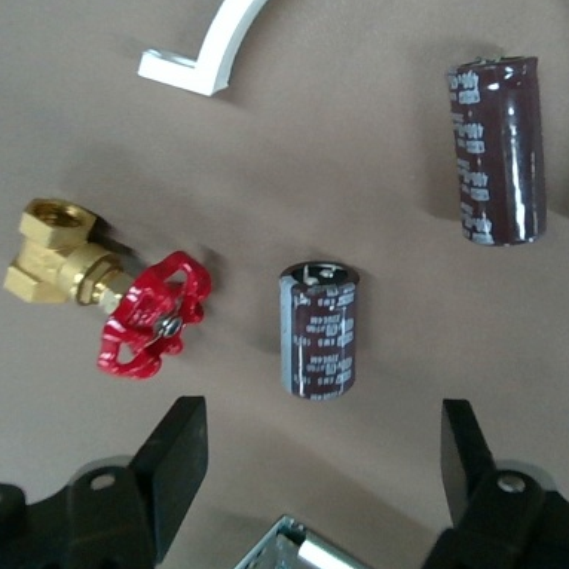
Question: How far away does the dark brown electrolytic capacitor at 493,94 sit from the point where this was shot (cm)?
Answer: 18.5cm.

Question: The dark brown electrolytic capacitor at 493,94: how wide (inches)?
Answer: 1.1in.

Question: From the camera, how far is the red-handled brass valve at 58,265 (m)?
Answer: 0.213m.

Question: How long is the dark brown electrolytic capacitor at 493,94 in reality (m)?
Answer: 0.061m.

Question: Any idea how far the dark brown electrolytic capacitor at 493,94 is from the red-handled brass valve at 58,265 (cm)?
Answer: 16.8cm.

